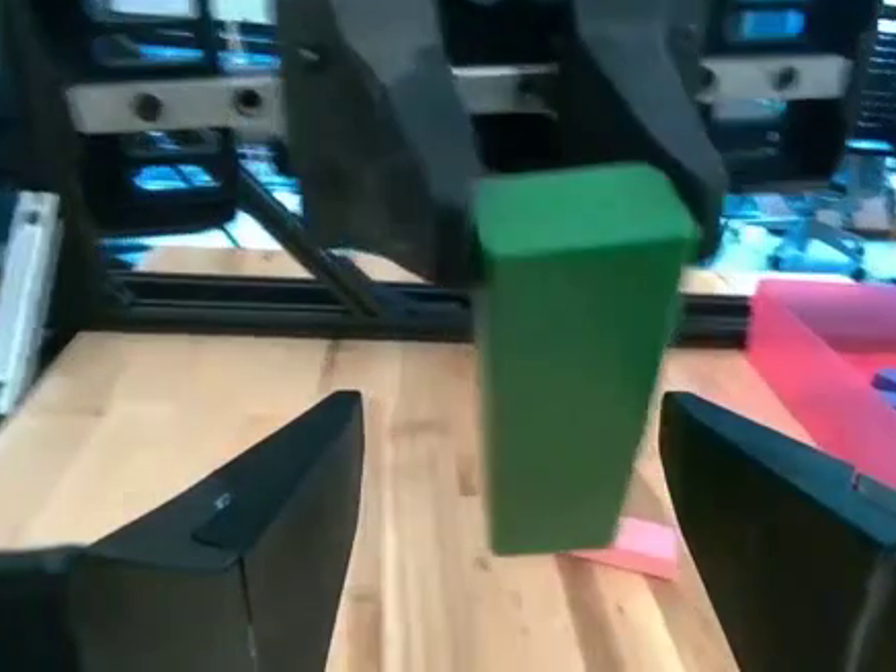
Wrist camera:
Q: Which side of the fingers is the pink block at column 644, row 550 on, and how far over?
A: right by 7.9 centimetres
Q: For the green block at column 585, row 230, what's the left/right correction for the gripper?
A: right by 0.3 centimetres
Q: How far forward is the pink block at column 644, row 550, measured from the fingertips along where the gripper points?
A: 17.4 centimetres
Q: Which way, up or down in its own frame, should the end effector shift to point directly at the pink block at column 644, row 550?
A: down
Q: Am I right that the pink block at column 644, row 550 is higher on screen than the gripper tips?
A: no
